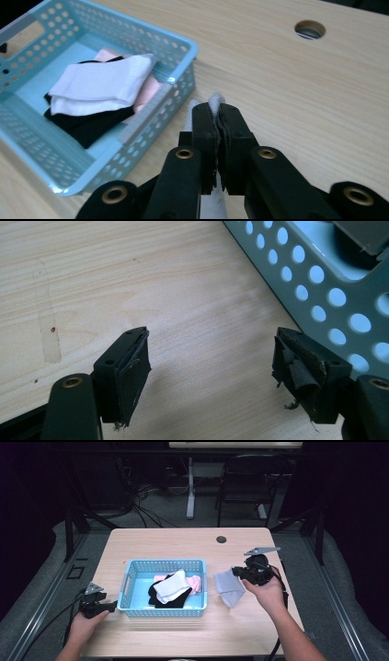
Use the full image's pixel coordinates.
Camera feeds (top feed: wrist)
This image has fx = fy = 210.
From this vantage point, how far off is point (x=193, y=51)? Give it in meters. 0.249
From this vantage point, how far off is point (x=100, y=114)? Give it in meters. 0.301
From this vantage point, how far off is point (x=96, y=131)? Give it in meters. 0.291
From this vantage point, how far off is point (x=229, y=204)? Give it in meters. 0.241
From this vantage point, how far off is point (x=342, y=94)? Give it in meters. 0.291
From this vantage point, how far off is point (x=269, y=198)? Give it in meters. 0.057
